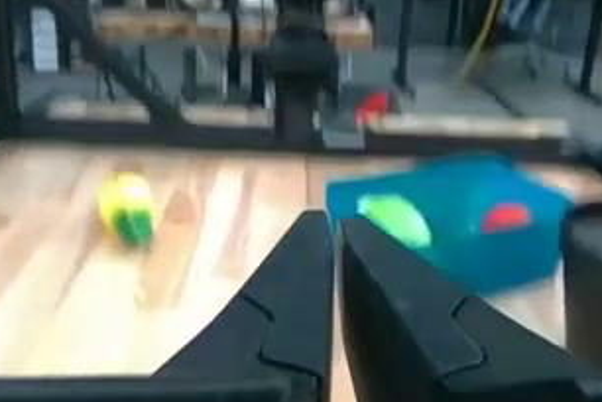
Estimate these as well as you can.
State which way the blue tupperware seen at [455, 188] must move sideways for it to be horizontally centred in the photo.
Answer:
left
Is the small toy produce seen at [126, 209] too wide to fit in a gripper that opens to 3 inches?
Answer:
no
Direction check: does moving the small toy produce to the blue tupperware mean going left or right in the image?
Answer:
right
